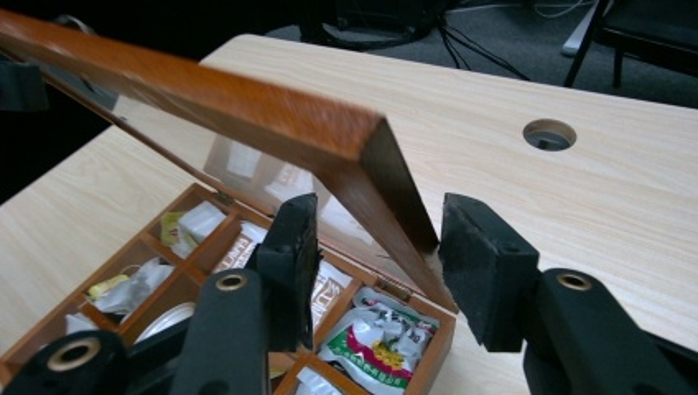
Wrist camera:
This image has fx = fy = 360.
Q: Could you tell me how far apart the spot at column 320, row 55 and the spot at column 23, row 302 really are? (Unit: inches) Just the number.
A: 18.4
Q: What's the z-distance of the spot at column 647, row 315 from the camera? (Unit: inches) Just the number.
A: 9.7
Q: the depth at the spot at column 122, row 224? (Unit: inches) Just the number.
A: 15.3
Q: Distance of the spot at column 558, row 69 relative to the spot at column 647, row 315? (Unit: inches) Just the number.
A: 56.6
